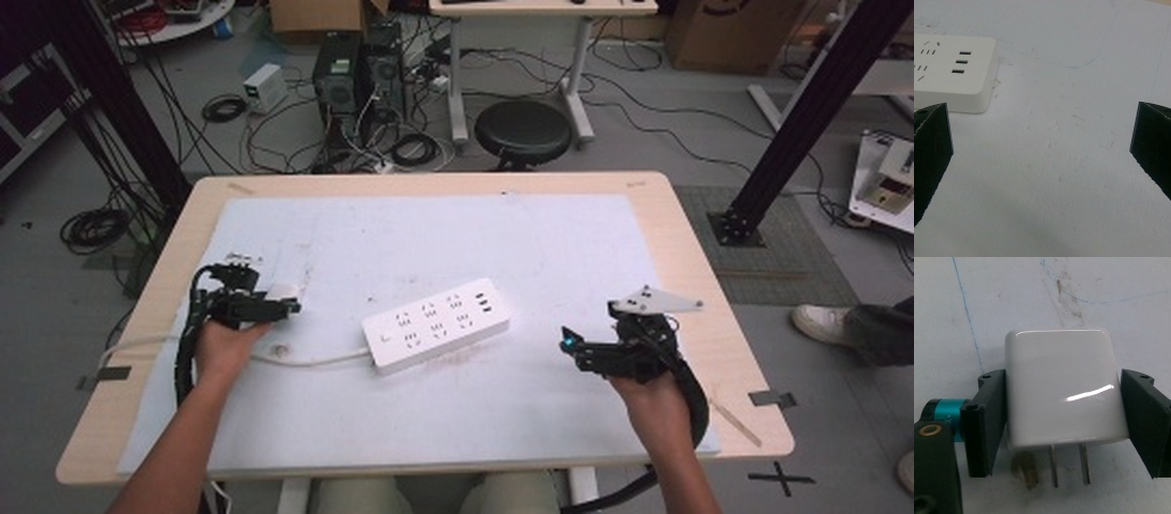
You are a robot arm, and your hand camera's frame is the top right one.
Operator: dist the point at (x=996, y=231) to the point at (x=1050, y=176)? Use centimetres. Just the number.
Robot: 6.1
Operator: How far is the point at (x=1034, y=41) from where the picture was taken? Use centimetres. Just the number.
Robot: 30.2
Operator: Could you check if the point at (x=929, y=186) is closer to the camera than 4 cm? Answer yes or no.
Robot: no
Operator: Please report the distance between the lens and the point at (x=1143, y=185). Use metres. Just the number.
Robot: 0.199
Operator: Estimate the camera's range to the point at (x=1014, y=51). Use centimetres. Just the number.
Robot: 28.8
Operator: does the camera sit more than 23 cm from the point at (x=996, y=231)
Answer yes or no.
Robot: no
